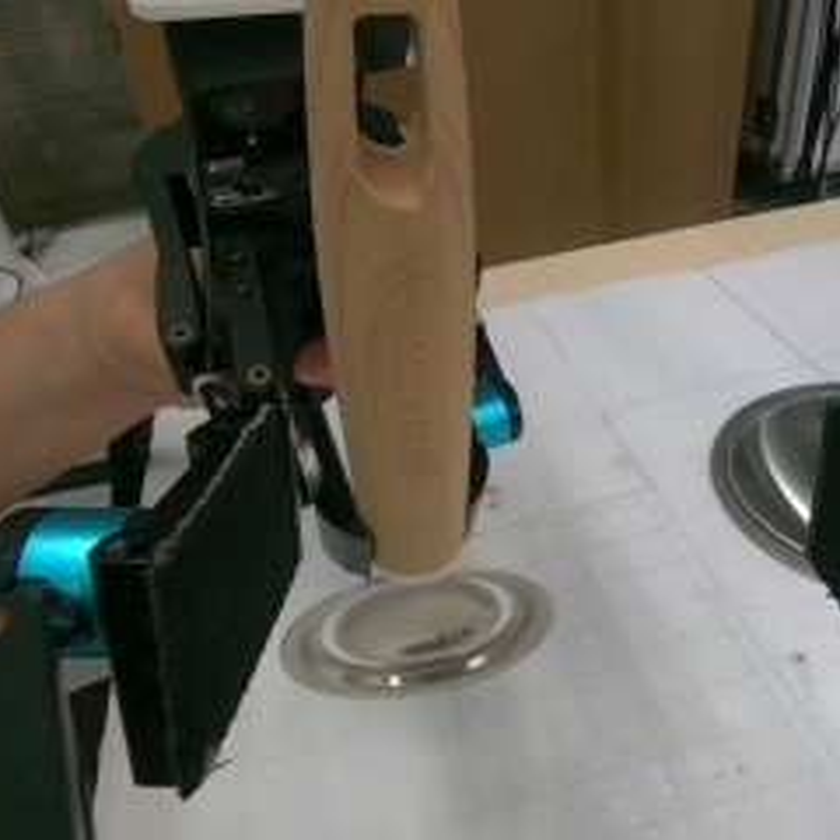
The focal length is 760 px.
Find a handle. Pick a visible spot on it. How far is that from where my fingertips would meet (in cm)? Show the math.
Where the fingertips would meet: pixel (535, 463), depth ~ 11.2 cm
Handle: pixel (390, 330), depth ~ 11.5 cm
Ahead = object depth - fingertip depth = 11.5 - 11.2 = 0.3 cm
Right of the fingertips ~ -2.2 cm
Down from the fingertips ~ -2.0 cm
Straight-line distance = sqrt(ahead**2 + right**2 + down**2) = sqrt(0.3**2 + (-2.2)**2 + (-2.0)**2) = 3.0 cm
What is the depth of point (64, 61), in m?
2.250
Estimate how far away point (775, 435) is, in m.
0.377
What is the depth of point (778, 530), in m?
0.332
